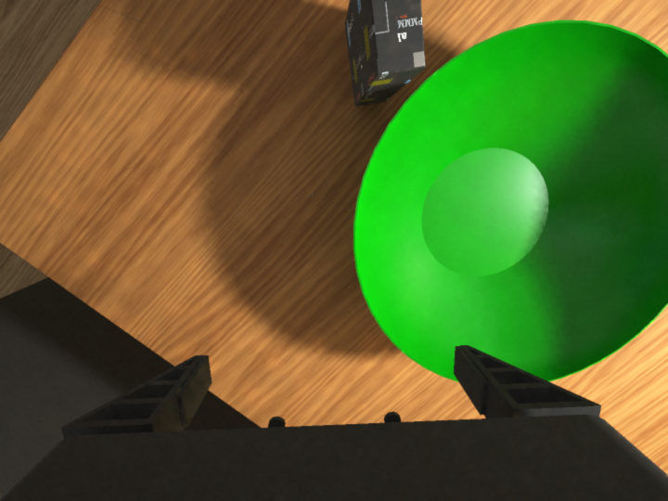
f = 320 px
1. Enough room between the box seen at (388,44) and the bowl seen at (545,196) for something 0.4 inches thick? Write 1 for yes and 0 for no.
0
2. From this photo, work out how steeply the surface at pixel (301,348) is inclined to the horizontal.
Approx. 0°
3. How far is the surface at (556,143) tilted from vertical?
Approx. 54°
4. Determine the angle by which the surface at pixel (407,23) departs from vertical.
Approx. 90°
